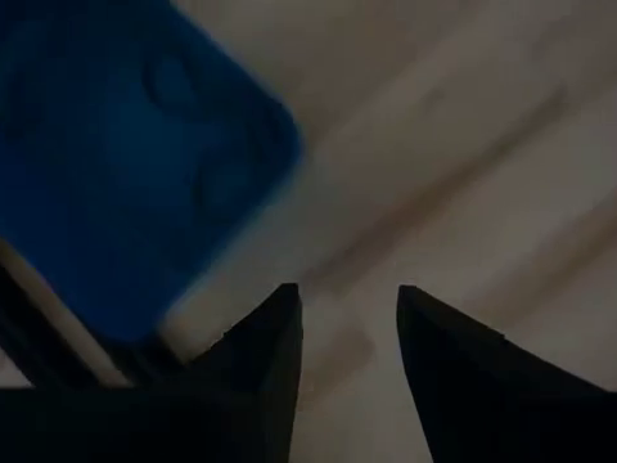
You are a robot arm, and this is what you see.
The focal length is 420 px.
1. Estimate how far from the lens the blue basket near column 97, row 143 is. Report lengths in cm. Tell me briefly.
24.0 centimetres, roughly.
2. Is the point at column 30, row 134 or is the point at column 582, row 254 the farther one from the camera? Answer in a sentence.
That's the point at column 30, row 134.
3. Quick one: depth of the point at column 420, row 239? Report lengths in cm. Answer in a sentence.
The depth is 21.8 centimetres.
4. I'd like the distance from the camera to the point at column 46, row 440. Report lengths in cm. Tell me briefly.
3.6 centimetres or so.
